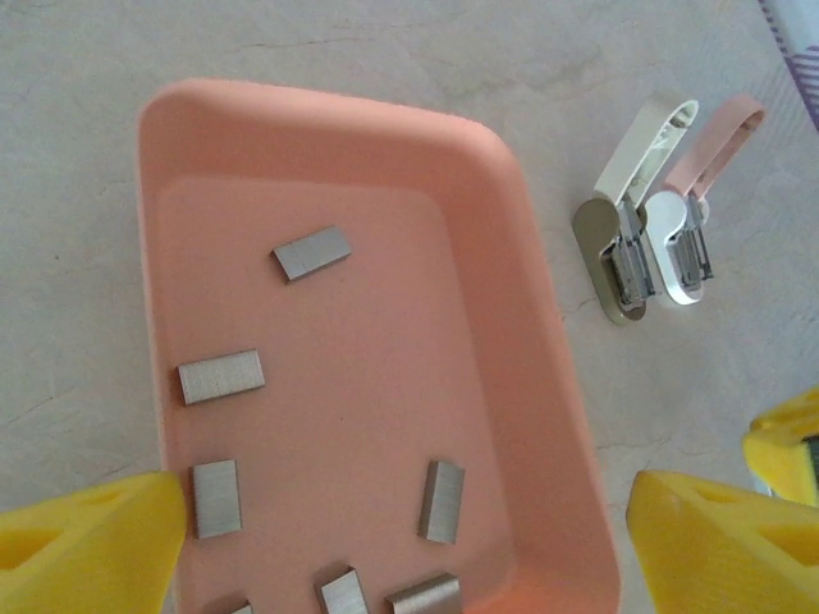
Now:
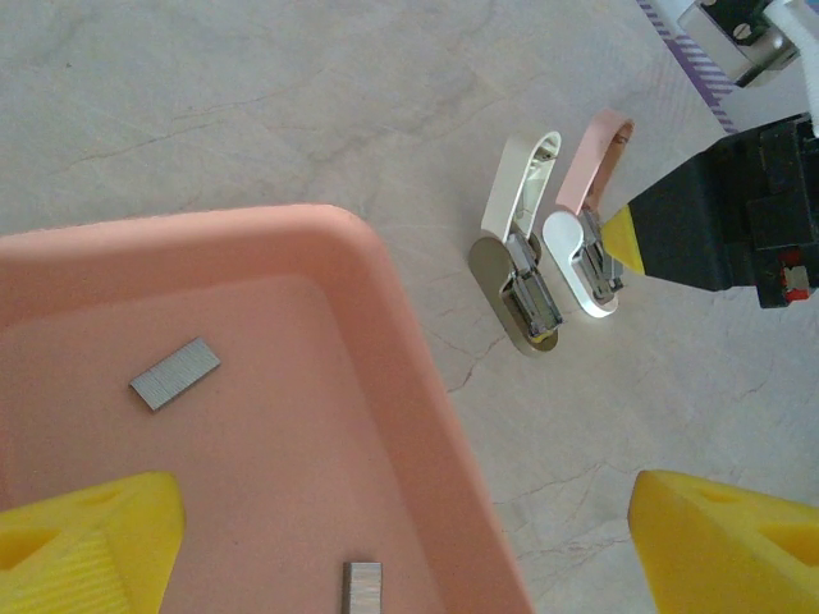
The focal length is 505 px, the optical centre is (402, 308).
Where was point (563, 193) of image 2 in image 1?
[675, 173]
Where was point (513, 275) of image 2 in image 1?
[617, 240]
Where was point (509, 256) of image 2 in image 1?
[618, 220]
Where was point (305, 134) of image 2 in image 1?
[443, 68]
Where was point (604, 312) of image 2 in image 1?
[689, 300]
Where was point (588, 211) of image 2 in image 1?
[693, 197]
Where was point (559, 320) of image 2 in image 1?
[652, 293]
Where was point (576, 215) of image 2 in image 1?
[683, 197]
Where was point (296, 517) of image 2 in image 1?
[394, 409]
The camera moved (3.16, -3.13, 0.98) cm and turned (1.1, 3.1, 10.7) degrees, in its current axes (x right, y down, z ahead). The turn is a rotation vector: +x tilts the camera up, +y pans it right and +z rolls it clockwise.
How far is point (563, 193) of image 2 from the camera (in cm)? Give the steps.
In image 1: (675, 173)
Lens distortion: small
With the camera's turn undone = (675, 173) rotated by (-1.1, -3.1, -10.7) degrees = (612, 142)
Parallax in y = 142 - 193 = -51 px
Pixels from centre = 142 - 308 = -166 px
Depth = (focal length · move down - pixels from centre · move ahead) / parallax = (505 · (-3.13) - (-166) · 0.98) / (-51) = (-1580.65 - (-162.68)) / (-51) = -1417.97 / (-51) = 27.8 cm
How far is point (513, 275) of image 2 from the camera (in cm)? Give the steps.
In image 1: (617, 240)
Lens distortion: small
With the camera's turn undone = (617, 240) rotated by (-1.1, -3.1, -10.7) degrees = (570, 216)
Parallax in y = 216 - 275 = -59 px
Pixels from centre = 216 - 308 = -92 px
Depth = (focal length · move down - pixels from centre · move ahead) / parallax = (505 · (-3.13) - (-92) · 0.98) / (-59) = (-1580.65 - (-90.16)) / (-59) = -1490.49 / (-59) = 25.3 cm
